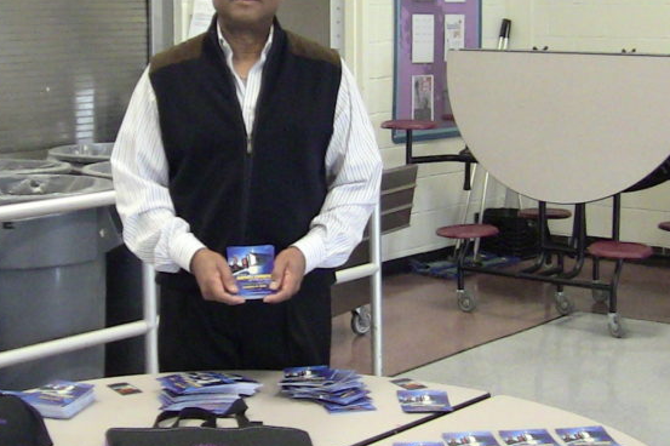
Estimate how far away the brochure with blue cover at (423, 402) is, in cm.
220.3
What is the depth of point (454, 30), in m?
6.918
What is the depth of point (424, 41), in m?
6.711
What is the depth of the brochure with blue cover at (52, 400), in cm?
219.5
